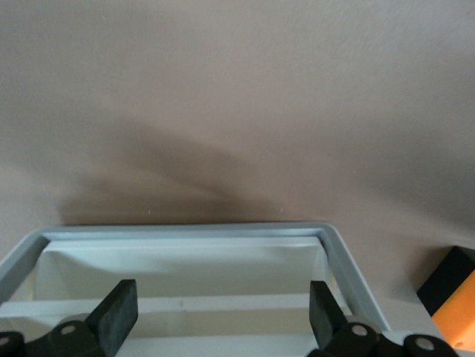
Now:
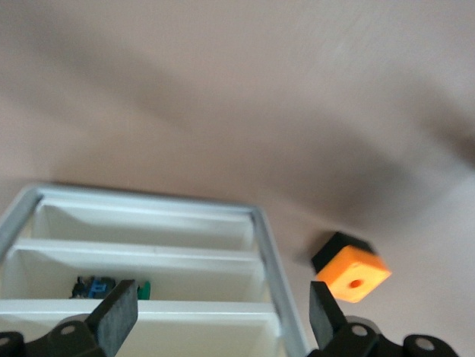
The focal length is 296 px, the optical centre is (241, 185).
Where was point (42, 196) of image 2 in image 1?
[47, 241]
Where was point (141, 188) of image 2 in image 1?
[167, 217]
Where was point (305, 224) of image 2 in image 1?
[401, 240]
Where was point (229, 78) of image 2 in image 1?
[254, 38]
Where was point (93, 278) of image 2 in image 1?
hidden
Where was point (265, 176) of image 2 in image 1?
[331, 177]
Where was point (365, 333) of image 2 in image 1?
on the gripper
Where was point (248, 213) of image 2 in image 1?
[315, 235]
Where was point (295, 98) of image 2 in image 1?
[358, 48]
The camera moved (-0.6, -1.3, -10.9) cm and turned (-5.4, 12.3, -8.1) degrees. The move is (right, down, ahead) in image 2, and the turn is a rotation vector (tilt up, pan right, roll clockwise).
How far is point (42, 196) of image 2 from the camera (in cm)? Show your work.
Same point in image 1: (47, 241)
Lens distortion: small
Without the rotation = (47, 241) rotated by (5.4, -12.3, 8.1) degrees = (-63, 183)
Parallax in x = -63 − 42 = -105 px
Pixels from centre = -63 − 241 = -304 px
Depth = (focal length × move right − pixels from centre × move ahead) ÷ parallax = (296 × (-0.6) − (-304) × (-10.9)) ÷ (-105) = (-177.6 − 3313.6) ÷ (-105) = -3491.2 ÷ (-105) = 33.2 cm
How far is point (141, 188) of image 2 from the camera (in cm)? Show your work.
Same point in image 1: (167, 217)
Lens distortion: small
Without the rotation = (167, 217) rotated by (5.4, -12.3, 8.1) degrees = (93, 174)
Parallax in x = 93 − 141 = -48 px
Pixels from centre = 93 − 241 = -148 px
Depth = (focal length × move right − pixels from centre × move ahead) ÷ parallax = (296 × (-0.6) − (-148) × (-10.9)) ÷ (-48) = (-177.6 − 1613.2) ÷ (-48) = -1790.8 ÷ (-48) = 37.3 cm
